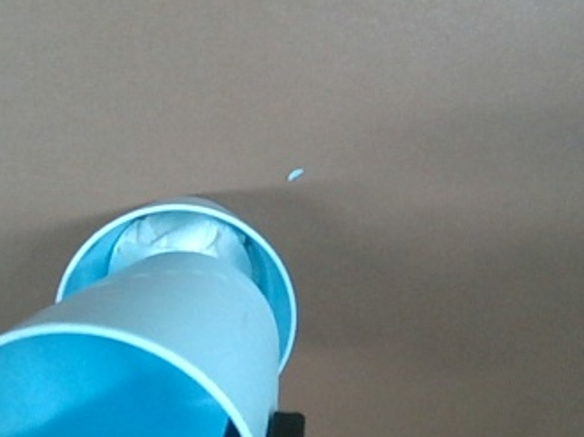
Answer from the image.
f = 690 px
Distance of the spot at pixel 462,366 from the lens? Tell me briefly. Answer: Somewhere near 322mm.
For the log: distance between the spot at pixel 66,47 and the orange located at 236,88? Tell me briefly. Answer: The camera can't see the orange from here.
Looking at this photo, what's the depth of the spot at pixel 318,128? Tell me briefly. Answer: Depth: 292mm.
